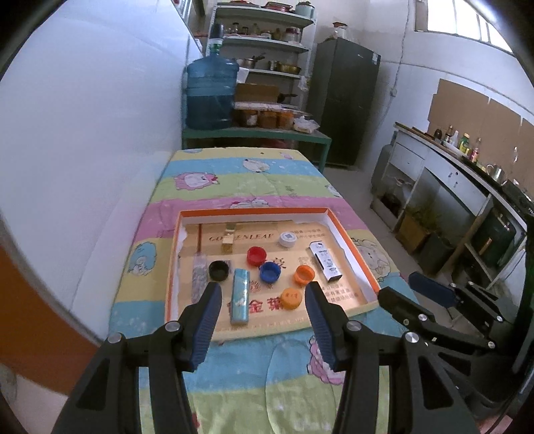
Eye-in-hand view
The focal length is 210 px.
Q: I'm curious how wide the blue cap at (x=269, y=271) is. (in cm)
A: about 3.1 cm
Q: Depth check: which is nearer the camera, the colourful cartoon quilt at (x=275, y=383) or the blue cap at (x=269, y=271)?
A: the colourful cartoon quilt
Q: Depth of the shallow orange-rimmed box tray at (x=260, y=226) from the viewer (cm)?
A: about 38.9 cm
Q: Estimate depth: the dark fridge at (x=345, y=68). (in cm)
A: about 139.3 cm
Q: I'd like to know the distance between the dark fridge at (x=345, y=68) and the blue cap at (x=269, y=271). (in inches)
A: about 84.1 in
